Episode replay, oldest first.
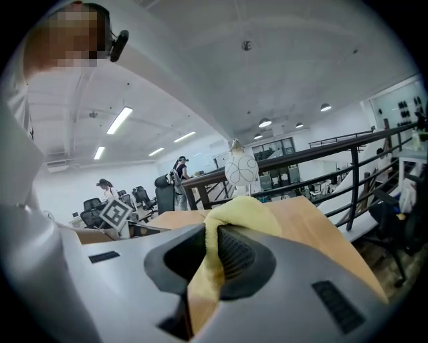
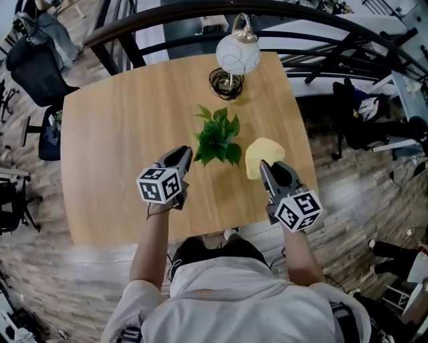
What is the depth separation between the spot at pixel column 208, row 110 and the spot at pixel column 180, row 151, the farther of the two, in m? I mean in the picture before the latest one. 4.02 metres
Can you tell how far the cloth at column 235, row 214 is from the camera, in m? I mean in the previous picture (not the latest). 0.10 metres
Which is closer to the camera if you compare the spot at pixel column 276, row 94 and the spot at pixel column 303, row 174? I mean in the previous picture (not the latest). the spot at pixel column 276, row 94
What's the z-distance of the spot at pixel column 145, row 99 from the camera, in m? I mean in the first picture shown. 2.24 metres
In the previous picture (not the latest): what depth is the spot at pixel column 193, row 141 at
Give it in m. 5.60 metres
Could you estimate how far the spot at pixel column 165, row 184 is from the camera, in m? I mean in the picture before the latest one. 1.33 metres
